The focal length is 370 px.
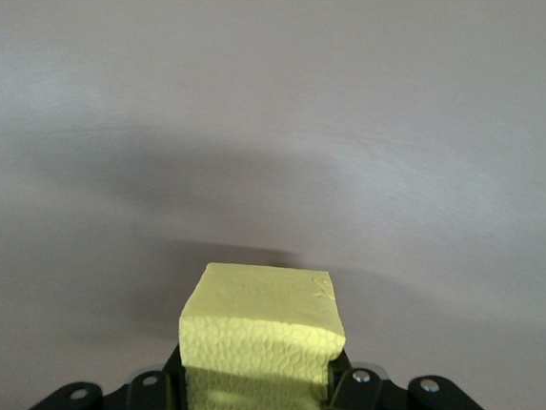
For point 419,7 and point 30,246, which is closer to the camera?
point 419,7

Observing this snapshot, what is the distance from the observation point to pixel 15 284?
9.17 inches

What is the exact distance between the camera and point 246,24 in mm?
215

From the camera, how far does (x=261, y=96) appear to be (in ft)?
0.714

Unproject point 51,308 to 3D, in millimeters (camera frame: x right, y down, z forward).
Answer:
(-138, 65, 233)

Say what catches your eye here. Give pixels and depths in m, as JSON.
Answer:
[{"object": "yellow foam cube", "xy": [261, 345], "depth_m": 0.119}]

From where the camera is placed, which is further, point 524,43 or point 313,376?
point 524,43

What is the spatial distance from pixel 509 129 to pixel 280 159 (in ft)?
0.449

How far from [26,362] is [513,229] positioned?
31.5 centimetres

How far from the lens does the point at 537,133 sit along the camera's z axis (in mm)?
212

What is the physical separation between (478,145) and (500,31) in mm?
66

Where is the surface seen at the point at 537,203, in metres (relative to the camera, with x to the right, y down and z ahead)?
(0.160, -0.001, 0.215)

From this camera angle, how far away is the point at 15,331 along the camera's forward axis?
235 mm

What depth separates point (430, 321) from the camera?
0.224m

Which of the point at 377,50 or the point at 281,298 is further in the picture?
the point at 377,50

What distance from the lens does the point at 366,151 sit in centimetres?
21.7

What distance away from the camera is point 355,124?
0.217 m

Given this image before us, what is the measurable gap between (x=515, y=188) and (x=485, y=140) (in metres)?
0.035
